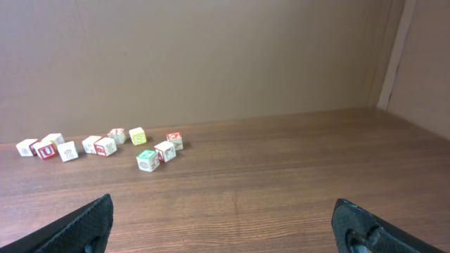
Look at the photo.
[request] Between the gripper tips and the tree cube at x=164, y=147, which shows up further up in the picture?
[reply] the tree cube at x=164, y=147
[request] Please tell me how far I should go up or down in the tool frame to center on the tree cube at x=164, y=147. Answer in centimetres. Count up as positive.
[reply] -16.0
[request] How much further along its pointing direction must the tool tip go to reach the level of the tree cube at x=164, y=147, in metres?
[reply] 0.326
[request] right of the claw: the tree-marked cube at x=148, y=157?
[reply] no
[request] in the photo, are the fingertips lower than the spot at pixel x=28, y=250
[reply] no
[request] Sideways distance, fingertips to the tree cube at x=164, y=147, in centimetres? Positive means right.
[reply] -11.9
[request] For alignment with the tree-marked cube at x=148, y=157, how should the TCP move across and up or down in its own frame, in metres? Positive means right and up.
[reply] -0.143, -0.161
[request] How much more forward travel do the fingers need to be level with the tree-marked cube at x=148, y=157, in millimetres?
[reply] 292
